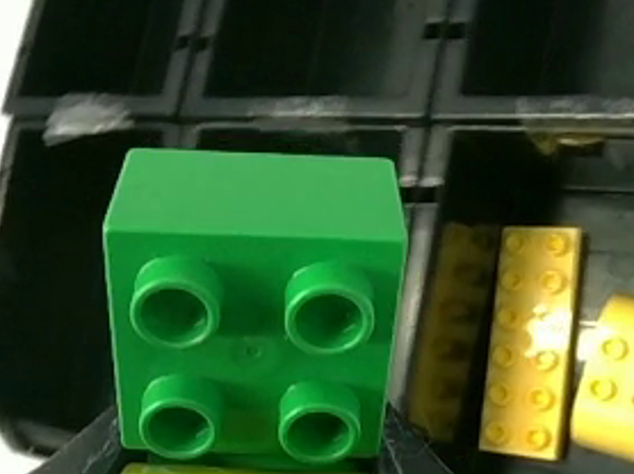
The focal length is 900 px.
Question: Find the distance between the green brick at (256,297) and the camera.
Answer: around 100 mm

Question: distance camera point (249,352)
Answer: around 103 mm

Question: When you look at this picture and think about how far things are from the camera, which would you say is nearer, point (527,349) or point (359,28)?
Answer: point (527,349)

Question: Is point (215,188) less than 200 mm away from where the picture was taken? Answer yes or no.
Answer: yes

